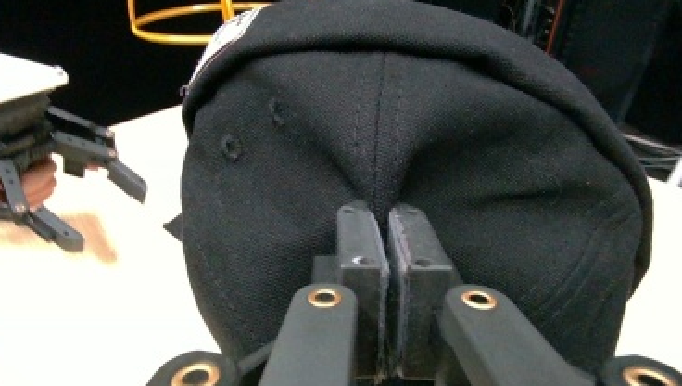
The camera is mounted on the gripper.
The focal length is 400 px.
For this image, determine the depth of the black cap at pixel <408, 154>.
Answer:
102 millimeters
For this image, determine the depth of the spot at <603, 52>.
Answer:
1307 millimeters
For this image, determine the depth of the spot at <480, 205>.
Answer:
112 millimeters
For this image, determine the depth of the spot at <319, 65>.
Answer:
118 millimeters
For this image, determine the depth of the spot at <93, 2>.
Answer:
1000 millimeters
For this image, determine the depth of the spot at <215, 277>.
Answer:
123 millimeters
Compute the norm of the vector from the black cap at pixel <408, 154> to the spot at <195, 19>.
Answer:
1266 millimeters
